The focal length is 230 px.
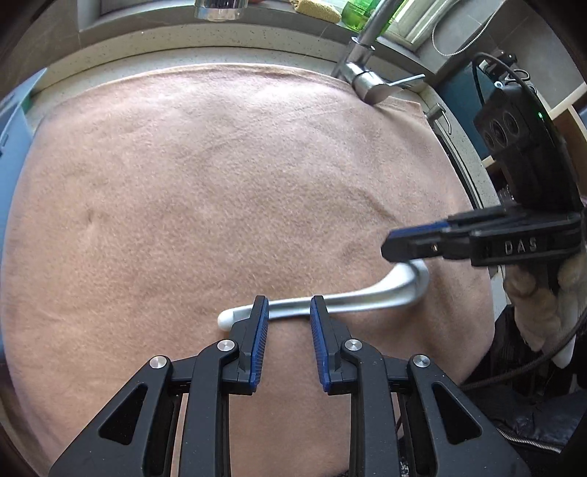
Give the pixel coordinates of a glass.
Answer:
(219, 9)

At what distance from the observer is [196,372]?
61 millimetres

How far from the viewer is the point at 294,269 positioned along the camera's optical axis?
14.2cm

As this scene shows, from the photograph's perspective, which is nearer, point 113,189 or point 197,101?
point 113,189

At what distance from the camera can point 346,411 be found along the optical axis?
12.2 centimetres

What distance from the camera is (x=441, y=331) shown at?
0.536 ft

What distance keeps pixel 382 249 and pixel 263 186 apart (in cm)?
9.5

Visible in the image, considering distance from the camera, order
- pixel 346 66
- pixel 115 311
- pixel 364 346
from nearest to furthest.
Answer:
pixel 364 346
pixel 115 311
pixel 346 66

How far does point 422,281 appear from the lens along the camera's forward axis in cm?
15.9

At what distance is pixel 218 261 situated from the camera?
0.130 metres

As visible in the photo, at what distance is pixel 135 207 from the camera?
12.2 centimetres

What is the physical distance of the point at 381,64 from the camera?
0.350 metres

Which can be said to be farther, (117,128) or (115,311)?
(117,128)

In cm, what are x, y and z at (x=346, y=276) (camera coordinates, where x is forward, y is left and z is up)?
(15.0, -3.9, -2.2)

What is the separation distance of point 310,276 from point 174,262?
85mm

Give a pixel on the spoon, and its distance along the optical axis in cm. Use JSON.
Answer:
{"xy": [367, 297], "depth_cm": 14.4}

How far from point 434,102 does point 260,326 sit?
0.641 metres

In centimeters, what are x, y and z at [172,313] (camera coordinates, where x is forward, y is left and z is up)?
(11.3, 6.7, -3.9)

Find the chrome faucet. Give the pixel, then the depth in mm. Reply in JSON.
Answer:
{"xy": [367, 73], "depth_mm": 218}

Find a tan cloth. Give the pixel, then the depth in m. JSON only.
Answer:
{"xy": [219, 183], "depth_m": 0.146}

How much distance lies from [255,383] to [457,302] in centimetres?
21.8
